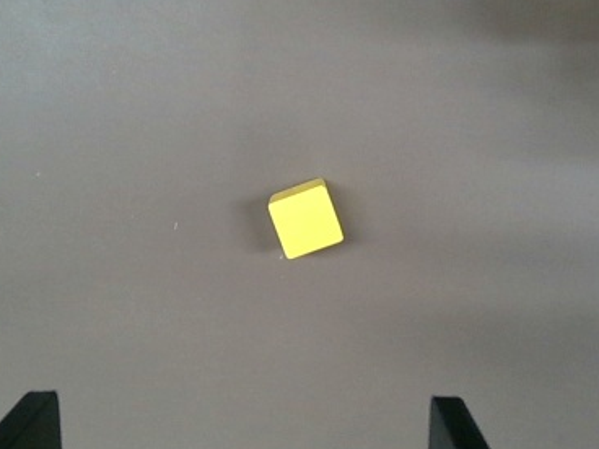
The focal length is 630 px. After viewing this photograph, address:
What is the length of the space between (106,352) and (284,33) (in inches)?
13.05

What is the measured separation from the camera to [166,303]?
57.8 cm

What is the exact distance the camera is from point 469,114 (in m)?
0.54

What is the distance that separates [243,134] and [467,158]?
0.20m

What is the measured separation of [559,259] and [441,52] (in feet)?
0.70

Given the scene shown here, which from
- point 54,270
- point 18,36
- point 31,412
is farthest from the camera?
point 54,270

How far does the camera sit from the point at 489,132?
54.4 cm

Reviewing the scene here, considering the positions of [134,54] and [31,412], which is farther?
[134,54]

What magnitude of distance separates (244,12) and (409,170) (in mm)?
197

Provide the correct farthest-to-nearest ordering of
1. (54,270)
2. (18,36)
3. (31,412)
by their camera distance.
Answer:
(54,270), (18,36), (31,412)

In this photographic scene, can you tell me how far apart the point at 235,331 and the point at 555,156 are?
1.065ft

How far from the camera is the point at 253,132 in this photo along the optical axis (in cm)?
54.6

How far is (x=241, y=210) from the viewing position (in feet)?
1.84

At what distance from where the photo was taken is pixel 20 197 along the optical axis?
560 millimetres

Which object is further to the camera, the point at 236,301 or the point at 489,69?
the point at 236,301

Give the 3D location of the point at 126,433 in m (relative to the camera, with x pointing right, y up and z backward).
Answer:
(-0.164, -0.197, -0.605)

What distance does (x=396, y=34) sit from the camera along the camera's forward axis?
0.53m

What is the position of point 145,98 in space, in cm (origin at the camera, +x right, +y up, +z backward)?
(-13.4, 11.0, -54.1)

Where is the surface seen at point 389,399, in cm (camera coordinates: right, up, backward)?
(8.3, -16.1, -59.5)

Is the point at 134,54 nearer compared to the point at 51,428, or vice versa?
the point at 51,428

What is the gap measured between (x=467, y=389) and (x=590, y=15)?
1.143ft

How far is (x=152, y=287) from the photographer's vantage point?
57.5 centimetres

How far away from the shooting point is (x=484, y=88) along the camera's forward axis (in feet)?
1.76
